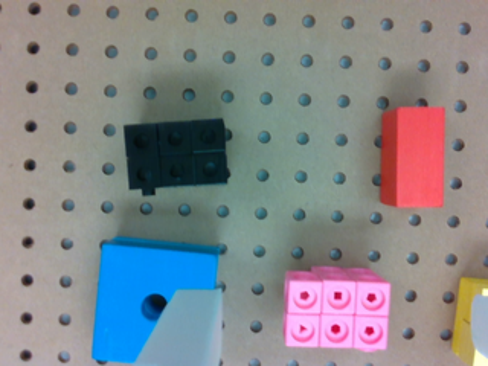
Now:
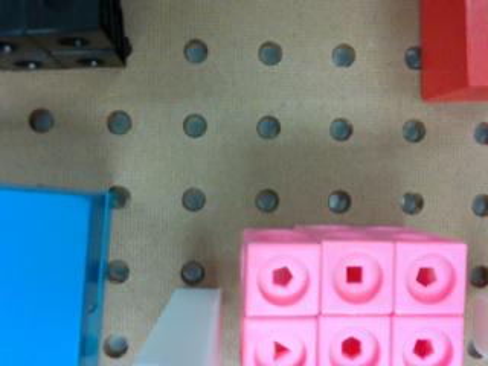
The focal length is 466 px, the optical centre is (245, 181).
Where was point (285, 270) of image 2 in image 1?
[306, 292]
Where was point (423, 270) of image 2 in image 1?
[370, 294]
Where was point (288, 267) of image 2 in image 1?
[307, 291]
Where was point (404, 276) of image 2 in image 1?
[360, 297]
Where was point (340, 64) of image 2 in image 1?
[337, 183]
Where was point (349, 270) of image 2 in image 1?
[335, 293]
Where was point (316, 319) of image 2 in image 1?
[319, 315]
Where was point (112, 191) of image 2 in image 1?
[218, 245]
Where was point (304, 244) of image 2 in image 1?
[314, 281]
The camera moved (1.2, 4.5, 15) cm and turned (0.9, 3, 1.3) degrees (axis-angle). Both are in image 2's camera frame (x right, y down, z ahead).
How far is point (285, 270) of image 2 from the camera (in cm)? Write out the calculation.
Same point in image 1: (306, 292)
Lens distortion: small
With the camera's turn undone = (306, 292) rotated by (-0.9, -3, -1.3) degrees = (284, 298)
Parallax in y = 298 - 270 = 28 px
Pixels from centre = 298 - 181 = 117 px
Depth = (focal length * move down - pixels from centre * move ahead) / parallax = (466 * 4.5 - 117 * 15) / 28 = (2097 - 1755) / 28 = 342 / 28 = 12.2 cm
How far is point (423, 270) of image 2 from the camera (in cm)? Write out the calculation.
Same point in image 1: (370, 294)
Lens distortion: small
With the camera's turn undone = (370, 294) rotated by (-0.9, -3, -1.3) degrees = (347, 298)
Parallax in x = 347 - 423 = -76 px
Pixels from centre = 347 - 245 = 102 px
Depth = (focal length * move right - pixels from centre * move ahead) / parallax = (466 * 1.2 - 102 * 15) / (-76) = (559.2 - 1530) / (-76) = -970.8 / (-76) = 12.8 cm
